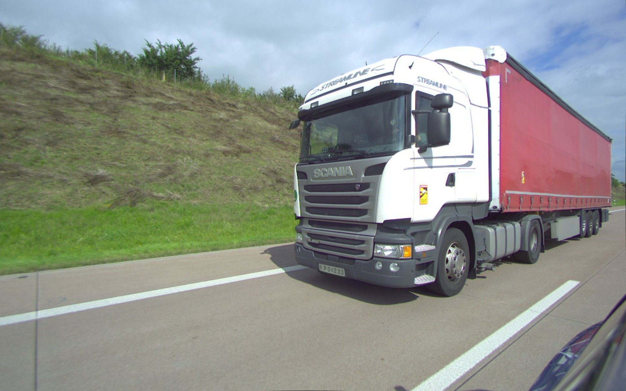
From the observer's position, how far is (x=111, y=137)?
14780 millimetres

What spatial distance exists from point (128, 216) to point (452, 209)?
34.6 feet

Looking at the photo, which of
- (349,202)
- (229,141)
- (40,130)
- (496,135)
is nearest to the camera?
(349,202)

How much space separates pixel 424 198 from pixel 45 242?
9.91 meters

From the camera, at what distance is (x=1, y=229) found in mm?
8863

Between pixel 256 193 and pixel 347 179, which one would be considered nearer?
pixel 347 179

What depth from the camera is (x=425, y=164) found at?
4365 millimetres

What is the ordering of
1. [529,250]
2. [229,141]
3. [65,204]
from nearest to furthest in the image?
1. [529,250]
2. [65,204]
3. [229,141]

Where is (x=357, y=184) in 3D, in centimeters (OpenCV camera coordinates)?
(75, -11, 500)

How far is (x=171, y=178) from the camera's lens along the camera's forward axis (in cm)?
1418

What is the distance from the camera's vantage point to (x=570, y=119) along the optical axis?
30.5ft

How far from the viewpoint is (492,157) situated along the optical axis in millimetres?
5613

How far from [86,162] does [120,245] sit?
5629 mm

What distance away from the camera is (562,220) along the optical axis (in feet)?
28.7

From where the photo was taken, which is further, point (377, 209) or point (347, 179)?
point (347, 179)

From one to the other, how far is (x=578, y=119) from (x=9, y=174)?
59.6 feet

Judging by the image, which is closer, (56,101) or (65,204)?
(65,204)

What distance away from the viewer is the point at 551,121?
312 inches

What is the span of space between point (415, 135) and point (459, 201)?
4.49 ft

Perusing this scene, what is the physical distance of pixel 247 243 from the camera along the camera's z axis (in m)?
9.19

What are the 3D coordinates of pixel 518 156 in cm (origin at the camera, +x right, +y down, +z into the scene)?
(406, -66, 628)

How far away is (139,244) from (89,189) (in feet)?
14.5

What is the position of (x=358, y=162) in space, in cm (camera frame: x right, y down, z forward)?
(76, -43, 495)
